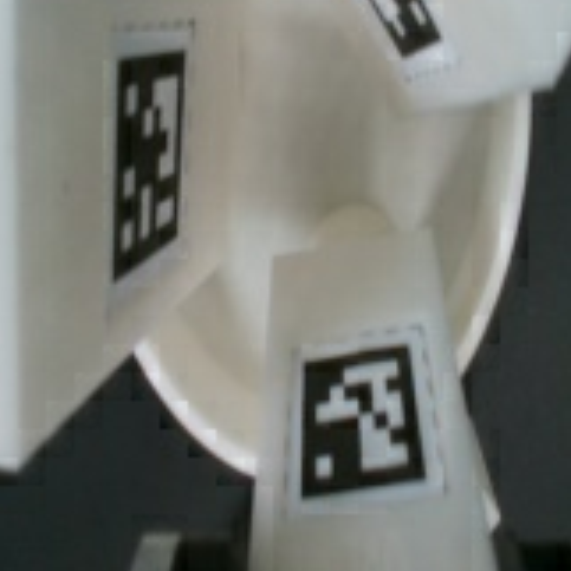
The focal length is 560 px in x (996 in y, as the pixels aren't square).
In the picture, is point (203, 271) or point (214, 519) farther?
point (214, 519)

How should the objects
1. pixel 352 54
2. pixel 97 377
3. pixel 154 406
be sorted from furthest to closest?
pixel 154 406 → pixel 352 54 → pixel 97 377

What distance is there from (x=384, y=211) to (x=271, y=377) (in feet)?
0.21

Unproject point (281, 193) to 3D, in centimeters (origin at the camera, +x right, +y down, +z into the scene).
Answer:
(-0.1, -1.4, 15.1)

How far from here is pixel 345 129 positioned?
0.15m

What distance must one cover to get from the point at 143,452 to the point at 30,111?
11.7 centimetres

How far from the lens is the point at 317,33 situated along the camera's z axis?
0.14 meters

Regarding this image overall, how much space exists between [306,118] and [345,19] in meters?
0.02

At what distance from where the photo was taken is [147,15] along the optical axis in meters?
0.09

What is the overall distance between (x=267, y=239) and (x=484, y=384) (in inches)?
2.74

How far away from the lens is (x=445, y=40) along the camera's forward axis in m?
0.08

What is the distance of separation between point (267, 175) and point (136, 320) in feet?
0.20

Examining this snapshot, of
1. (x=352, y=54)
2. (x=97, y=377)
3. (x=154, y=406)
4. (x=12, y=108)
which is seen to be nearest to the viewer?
(x=12, y=108)

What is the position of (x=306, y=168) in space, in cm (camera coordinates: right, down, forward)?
(0.6, -1.8, 14.9)

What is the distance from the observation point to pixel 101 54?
8.0 centimetres

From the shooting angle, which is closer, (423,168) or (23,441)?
(23,441)

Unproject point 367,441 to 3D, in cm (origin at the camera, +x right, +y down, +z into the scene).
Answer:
(1.2, 1.3, 8.5)

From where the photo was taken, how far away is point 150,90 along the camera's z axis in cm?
9.4

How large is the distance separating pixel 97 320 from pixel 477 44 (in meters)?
0.06

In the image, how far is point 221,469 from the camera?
177 millimetres

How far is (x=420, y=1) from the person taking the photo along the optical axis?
0.264 feet

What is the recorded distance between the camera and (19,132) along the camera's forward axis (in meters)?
0.07
